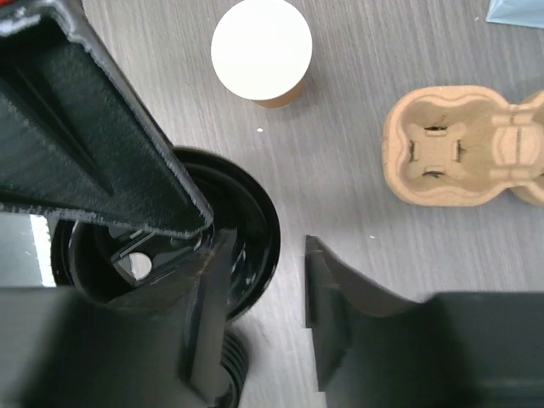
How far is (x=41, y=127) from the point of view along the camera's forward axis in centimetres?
9.2

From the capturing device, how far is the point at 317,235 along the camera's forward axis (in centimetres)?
37.6

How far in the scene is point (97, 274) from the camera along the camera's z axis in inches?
5.33

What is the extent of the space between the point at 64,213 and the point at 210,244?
0.206 feet

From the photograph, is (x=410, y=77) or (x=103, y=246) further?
(x=410, y=77)

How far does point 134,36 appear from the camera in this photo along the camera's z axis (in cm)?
40.4

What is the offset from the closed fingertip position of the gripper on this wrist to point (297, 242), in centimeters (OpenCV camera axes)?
(3.1, 2.6, 23.0)

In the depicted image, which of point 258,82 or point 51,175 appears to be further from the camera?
point 258,82

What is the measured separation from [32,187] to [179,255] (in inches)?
2.60

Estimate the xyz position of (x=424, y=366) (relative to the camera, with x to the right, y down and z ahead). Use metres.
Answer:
(0.018, 0.019, 0.039)

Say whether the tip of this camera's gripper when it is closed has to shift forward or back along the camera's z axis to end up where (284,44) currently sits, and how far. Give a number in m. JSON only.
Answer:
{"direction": "forward", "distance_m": 0.135}

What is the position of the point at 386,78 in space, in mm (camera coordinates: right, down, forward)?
(123, -136, 360)

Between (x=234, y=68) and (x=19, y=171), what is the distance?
0.228m

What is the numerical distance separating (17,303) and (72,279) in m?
0.108

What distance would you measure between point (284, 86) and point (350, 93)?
11.2cm

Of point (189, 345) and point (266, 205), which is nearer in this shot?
point (189, 345)

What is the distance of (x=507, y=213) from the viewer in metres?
0.345

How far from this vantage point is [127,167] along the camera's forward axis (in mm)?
108

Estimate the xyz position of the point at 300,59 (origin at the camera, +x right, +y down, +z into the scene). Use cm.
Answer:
(2.3, -12.3, 28.3)

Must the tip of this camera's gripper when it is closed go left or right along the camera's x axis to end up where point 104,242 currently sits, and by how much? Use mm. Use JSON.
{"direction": "left", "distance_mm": 68}

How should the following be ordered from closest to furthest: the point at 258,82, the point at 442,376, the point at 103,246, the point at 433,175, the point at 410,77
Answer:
the point at 442,376, the point at 103,246, the point at 258,82, the point at 433,175, the point at 410,77

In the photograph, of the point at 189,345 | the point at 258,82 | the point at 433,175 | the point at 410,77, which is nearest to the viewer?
the point at 189,345

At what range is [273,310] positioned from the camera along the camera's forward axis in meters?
0.387

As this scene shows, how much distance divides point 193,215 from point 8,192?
56 mm

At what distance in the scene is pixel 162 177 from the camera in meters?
0.113

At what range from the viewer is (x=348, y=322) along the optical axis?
0.063m

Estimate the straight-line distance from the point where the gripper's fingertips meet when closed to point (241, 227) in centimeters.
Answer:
1.6
